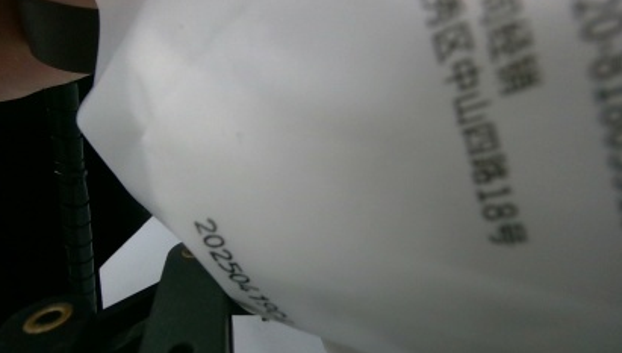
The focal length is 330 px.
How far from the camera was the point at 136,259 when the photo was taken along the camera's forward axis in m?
0.34

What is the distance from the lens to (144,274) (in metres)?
0.32

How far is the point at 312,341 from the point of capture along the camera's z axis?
176mm

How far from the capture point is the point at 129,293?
307 mm
